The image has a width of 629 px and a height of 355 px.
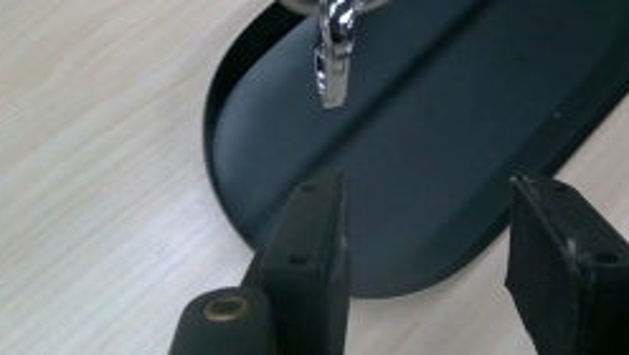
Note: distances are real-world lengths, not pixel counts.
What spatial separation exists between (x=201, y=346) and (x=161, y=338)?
0.21 meters

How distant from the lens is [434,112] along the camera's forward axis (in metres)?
0.29

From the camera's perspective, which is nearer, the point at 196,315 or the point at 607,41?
the point at 196,315

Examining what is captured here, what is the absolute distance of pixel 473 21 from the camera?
0.978 ft

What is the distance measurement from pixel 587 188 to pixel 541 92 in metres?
0.06

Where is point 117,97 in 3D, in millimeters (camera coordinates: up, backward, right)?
(39, -284, -96)

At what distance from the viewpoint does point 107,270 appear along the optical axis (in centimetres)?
26.5

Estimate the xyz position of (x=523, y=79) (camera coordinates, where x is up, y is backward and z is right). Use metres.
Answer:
(0.054, -0.293, 0.115)

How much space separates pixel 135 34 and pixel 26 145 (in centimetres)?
7.5

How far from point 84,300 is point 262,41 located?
0.492 feet

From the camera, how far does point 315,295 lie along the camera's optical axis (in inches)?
2.92

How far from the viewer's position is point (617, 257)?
0.232 feet

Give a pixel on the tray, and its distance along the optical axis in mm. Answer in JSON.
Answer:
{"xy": [475, 95], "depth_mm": 290}

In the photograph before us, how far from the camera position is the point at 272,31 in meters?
0.29

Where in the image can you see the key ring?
[336,31]

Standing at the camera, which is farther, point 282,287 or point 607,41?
point 607,41

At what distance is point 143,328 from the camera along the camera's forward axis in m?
0.26

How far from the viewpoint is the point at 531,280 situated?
0.09 m
